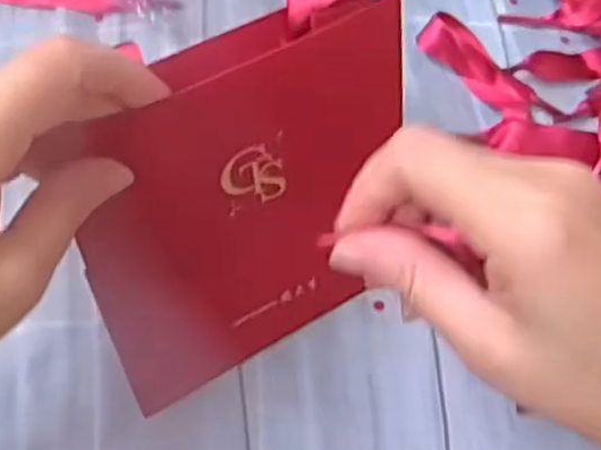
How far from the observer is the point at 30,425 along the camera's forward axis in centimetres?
30.8

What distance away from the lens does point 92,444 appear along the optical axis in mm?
307

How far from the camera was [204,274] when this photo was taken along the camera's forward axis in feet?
0.966

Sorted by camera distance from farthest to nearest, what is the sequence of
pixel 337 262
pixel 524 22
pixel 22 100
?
1. pixel 524 22
2. pixel 337 262
3. pixel 22 100

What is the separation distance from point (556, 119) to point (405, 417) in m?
0.183

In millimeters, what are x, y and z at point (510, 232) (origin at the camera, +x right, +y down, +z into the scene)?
(55, 2, 206)

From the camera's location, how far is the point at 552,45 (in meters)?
0.430

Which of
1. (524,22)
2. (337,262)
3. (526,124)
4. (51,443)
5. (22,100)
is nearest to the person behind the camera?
(22,100)

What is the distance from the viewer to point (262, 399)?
323mm

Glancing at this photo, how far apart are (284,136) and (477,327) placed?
10.0 cm

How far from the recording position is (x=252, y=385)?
32.5 cm

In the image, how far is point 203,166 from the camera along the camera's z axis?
10.50 inches

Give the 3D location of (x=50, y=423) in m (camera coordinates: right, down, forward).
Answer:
(-0.105, 0.083, 0.310)

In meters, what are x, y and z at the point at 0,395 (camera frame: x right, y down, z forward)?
(-0.128, 0.073, 0.312)

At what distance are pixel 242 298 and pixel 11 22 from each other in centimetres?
21.9

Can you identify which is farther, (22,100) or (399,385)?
(399,385)

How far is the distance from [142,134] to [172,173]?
20 millimetres

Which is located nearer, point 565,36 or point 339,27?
point 339,27

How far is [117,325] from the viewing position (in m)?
0.286

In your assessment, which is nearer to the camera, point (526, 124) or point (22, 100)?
point (22, 100)

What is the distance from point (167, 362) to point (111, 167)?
10.2 cm

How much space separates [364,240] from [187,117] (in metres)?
0.074

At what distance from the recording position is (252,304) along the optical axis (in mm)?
316
